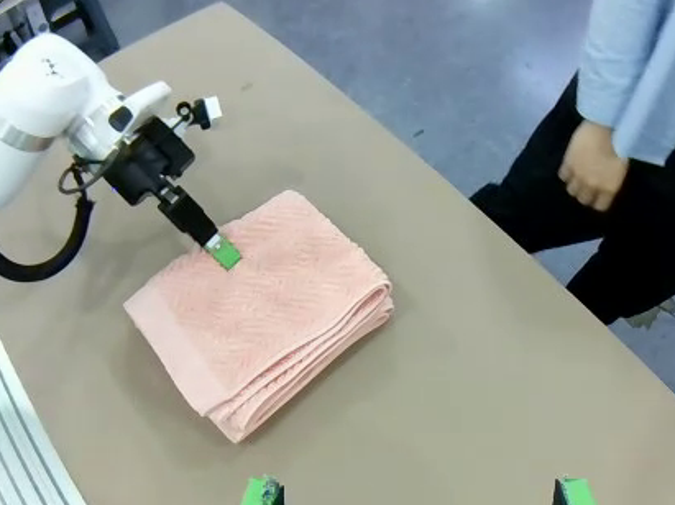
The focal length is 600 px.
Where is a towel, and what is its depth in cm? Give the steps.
Position in the image: (245, 335)
Edge pixels: (173, 379), (345, 237)
Size in pixels = √((345 - 173)² + (379 - 237)²) = 223 px
Actual size ≈ 24.5 cm
Distance = focal length · actual size / size in pixels = 600 · 24.5 / 223 = 65.9 cm
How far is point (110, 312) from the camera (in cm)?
66.6
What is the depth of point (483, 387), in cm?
65.5
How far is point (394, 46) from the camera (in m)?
2.164
